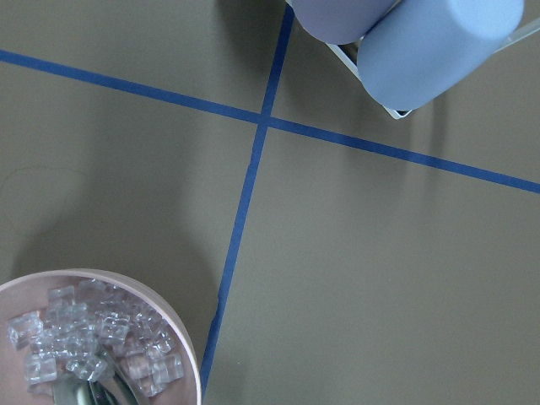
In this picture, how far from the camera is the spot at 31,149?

371 mm.

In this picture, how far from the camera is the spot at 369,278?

402 mm.

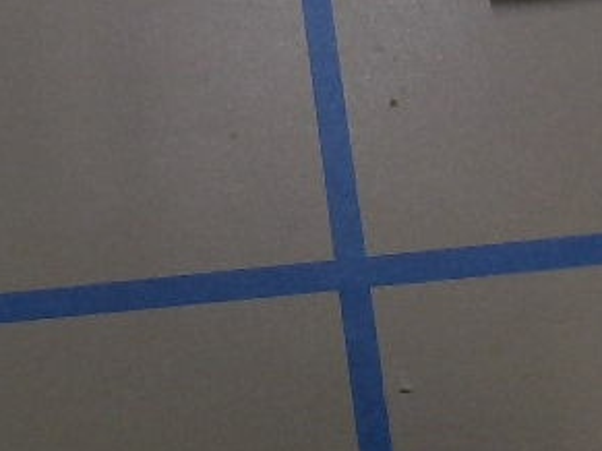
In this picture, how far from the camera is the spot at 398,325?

310 mm.

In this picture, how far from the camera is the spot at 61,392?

300 mm.

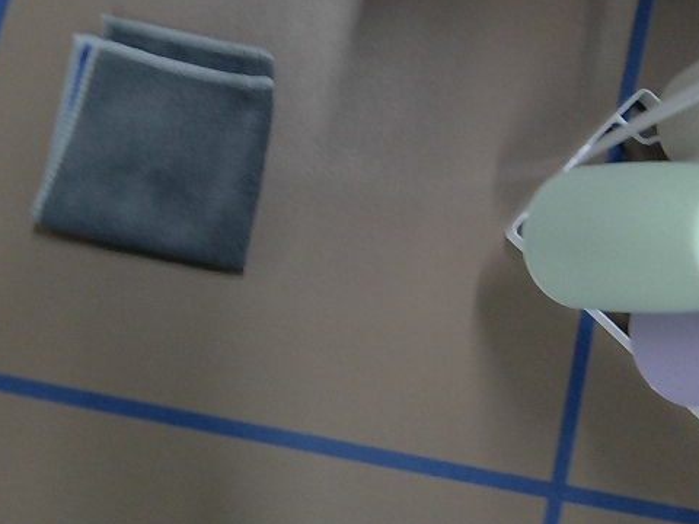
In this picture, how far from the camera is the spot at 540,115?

437 mm.

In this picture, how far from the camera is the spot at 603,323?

405 mm.

